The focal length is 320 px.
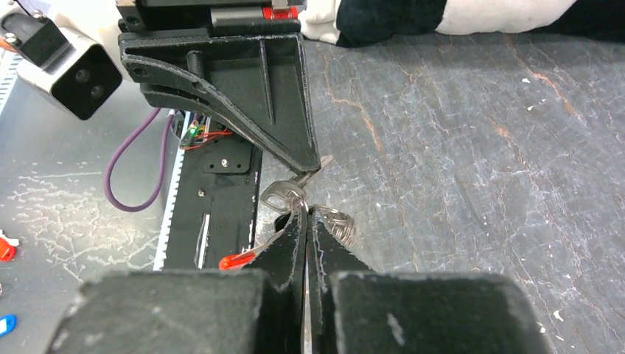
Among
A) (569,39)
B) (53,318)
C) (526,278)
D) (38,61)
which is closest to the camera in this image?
(38,61)

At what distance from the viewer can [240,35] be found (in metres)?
0.181

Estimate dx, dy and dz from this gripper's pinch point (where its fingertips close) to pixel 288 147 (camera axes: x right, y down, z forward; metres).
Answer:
(-0.011, -0.035, 0.035)

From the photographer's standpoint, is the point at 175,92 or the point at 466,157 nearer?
the point at 175,92

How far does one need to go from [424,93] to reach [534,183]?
0.188m

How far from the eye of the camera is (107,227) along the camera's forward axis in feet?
1.445

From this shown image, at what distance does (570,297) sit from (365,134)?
305 millimetres

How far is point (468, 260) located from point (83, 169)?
0.554 m

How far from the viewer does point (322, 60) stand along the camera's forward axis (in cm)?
50.9

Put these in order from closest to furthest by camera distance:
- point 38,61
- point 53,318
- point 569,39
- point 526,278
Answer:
point 38,61 → point 526,278 → point 53,318 → point 569,39

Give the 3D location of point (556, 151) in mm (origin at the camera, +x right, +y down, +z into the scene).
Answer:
(322, -35, 413)

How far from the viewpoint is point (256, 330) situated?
3.3cm

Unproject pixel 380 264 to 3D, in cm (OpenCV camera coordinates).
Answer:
(8.5, 10.5, 38.7)

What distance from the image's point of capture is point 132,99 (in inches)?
20.53

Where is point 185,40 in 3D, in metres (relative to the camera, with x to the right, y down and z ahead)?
(-0.069, -0.076, 0.175)

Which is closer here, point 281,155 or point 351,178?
point 281,155

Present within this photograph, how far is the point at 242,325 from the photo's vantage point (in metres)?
0.030

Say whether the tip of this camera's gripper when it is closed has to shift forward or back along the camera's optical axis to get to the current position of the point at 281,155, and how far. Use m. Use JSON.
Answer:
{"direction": "forward", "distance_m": 0.035}

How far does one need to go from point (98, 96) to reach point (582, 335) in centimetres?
49.9

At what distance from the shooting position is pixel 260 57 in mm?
187

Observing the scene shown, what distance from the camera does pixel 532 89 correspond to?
450 mm

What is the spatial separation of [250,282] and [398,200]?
1.309ft

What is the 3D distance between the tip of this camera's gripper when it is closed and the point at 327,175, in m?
0.289

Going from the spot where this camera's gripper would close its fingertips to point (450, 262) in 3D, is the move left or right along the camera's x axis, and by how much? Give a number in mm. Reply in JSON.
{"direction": "right", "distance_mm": 168}

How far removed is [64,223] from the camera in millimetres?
450

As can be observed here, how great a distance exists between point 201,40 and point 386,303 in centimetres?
18.3
